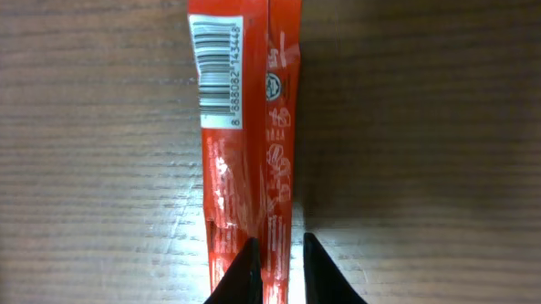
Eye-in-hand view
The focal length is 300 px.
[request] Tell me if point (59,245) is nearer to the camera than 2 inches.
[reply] no
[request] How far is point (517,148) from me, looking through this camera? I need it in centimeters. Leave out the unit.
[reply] 9.4
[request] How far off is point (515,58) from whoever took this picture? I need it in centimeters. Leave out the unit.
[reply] 8.8
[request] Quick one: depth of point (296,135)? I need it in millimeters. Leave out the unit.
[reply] 99
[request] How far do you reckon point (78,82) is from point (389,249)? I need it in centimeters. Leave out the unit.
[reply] 12.2
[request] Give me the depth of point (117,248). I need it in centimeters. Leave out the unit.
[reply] 11.3
